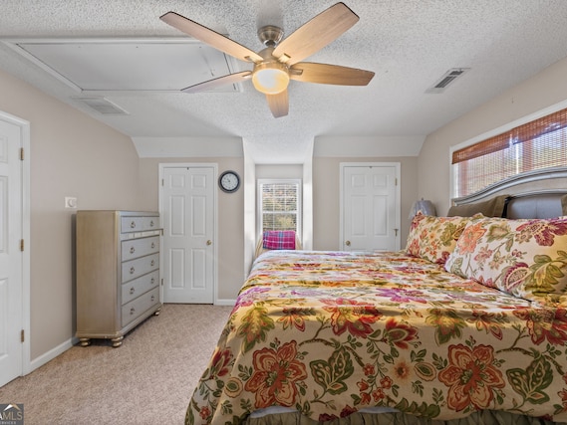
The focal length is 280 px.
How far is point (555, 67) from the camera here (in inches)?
76.9

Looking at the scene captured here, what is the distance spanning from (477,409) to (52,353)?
3112 mm

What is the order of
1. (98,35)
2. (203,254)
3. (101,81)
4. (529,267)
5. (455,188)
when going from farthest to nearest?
1. (203,254)
2. (455,188)
3. (101,81)
4. (98,35)
5. (529,267)

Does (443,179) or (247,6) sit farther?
(443,179)

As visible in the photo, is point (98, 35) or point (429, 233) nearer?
point (98, 35)

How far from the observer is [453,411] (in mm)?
1032

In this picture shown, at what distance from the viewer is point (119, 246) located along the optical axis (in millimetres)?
2693

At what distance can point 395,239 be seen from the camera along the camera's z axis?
13.0 ft

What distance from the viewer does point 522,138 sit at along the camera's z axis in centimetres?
225

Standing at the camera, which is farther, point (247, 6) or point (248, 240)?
point (248, 240)

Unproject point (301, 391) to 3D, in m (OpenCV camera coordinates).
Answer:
(0.07, 0.68, 1.04)

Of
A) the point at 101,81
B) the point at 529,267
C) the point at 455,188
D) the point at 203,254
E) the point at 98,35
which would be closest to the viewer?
the point at 529,267

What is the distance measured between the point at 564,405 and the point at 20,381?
3253 millimetres

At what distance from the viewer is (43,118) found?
2360 millimetres

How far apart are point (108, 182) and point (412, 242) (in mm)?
3407

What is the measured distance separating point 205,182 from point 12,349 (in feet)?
8.48

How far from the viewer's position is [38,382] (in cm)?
204

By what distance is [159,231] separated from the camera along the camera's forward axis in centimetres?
360

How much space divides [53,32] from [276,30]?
1.29 metres

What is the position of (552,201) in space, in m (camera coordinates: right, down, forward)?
(1.77, -0.07, 1.84)

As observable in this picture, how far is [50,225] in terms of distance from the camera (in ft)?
7.97

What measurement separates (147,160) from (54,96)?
153 cm

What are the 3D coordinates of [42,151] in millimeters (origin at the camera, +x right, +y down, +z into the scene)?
(-2084, -524, 2342)
